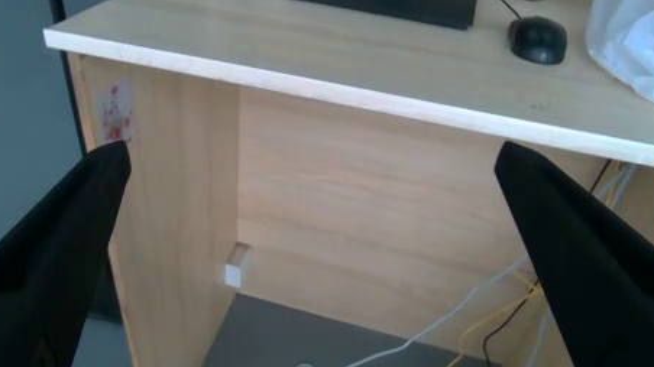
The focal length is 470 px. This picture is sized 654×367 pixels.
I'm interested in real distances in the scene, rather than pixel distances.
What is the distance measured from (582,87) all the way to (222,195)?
2.434 feet

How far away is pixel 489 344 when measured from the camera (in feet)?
4.144

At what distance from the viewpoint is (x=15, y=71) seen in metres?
2.099

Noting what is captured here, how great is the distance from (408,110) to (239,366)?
101.2 cm

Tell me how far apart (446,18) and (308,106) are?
436 mm

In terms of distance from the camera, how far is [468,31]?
566 millimetres

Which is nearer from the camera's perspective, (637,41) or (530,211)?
(530,211)

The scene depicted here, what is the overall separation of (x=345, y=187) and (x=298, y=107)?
0.711 ft

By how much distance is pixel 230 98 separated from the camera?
932mm

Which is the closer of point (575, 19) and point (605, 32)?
point (605, 32)

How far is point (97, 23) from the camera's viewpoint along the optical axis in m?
0.464

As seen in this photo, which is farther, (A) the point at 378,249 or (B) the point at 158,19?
(A) the point at 378,249

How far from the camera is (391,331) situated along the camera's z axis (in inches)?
53.42

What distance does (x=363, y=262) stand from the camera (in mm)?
1214

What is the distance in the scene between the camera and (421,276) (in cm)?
120.1

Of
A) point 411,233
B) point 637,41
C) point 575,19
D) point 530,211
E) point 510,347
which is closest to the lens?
point 530,211

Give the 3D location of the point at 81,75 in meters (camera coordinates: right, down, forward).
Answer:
(-0.264, -0.116, 0.488)

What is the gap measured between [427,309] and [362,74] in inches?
37.72

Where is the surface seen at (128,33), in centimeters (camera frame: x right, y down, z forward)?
(-19.7, -14.8, 45.3)

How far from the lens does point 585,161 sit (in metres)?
0.922

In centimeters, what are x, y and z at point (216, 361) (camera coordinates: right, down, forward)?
(-28.7, 46.4, 122.0)

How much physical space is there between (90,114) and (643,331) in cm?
55.7

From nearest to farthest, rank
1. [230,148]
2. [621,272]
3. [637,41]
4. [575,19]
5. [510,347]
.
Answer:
[621,272] → [637,41] → [575,19] → [230,148] → [510,347]
